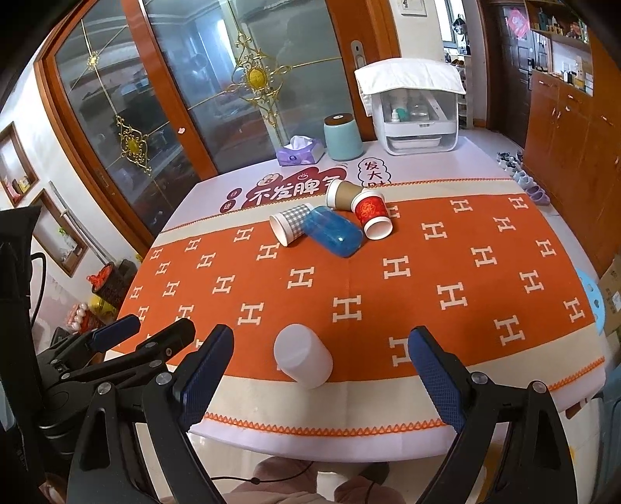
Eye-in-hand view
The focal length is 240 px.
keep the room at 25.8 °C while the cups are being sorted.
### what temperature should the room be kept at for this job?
the room should be kept at 25.8 °C.

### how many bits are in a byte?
eight bits

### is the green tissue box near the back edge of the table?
there's a tissue box near the back edge, but it's purple, not green.

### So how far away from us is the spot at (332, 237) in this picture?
42.6 cm

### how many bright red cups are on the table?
there's one bright red cup on the table.

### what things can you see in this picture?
i can see some cups, a table with a patterned cloth, a tissue box, a storage container, glass doors, cabinets, shoes and black gripper arms.

